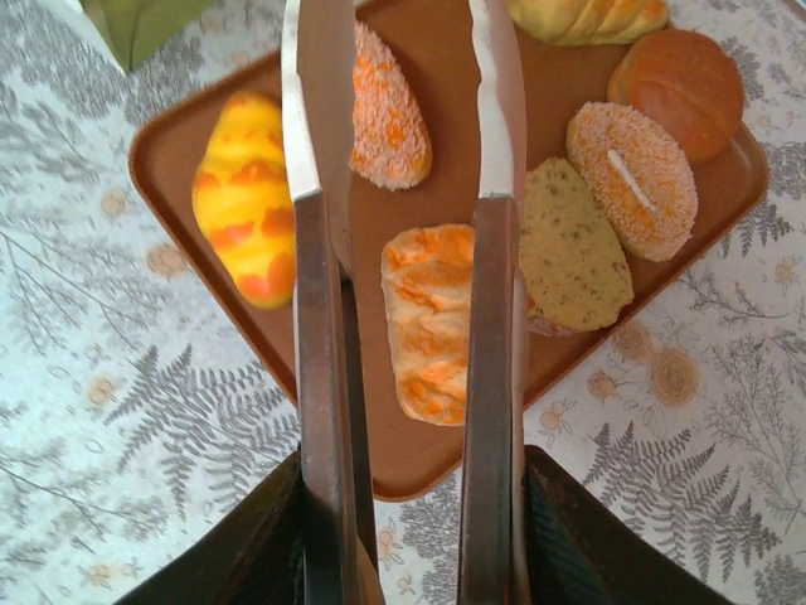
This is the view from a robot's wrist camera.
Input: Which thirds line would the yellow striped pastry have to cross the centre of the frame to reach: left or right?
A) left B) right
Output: B)
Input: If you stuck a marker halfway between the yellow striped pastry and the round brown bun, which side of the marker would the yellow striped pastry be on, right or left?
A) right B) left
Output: B)
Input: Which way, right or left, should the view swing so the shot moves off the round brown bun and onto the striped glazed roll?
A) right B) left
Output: B)
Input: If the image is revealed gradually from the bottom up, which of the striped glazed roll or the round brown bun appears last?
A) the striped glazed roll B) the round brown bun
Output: B)
